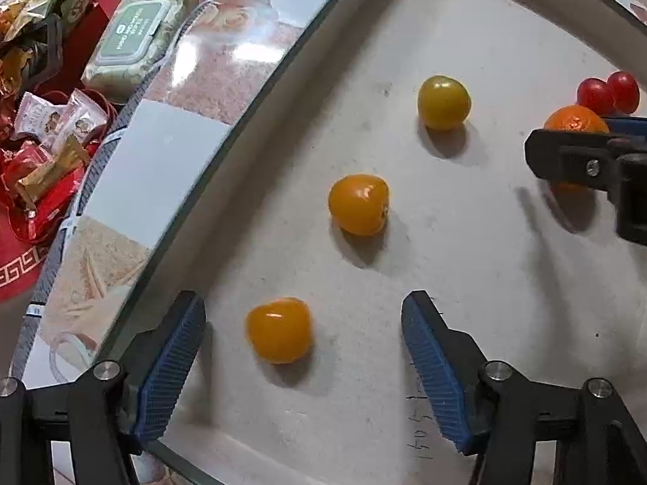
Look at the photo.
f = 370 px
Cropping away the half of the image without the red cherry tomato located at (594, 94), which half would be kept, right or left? right
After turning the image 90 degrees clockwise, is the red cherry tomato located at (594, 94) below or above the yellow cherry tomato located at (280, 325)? below
